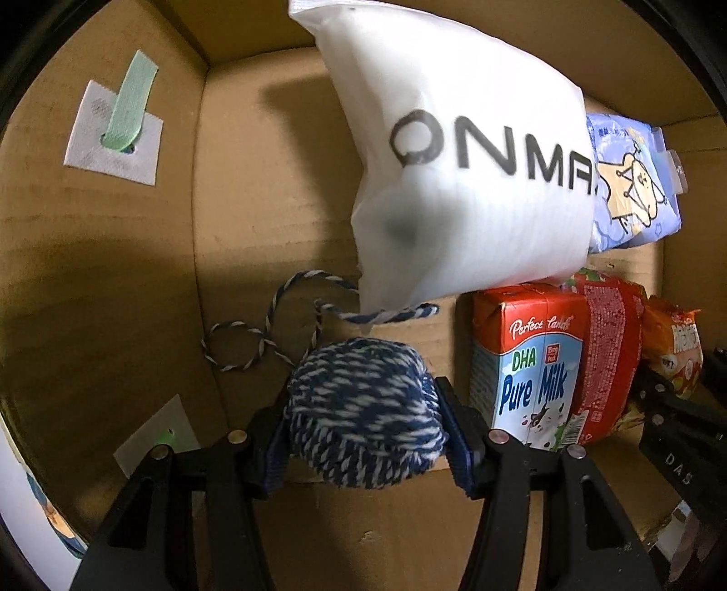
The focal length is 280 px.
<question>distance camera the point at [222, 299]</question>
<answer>Roughly 5.2 inches.</answer>
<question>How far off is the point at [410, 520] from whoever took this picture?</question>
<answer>5.1 inches from the camera.</answer>
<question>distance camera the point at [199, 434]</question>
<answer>About 4.5 inches from the camera.</answer>
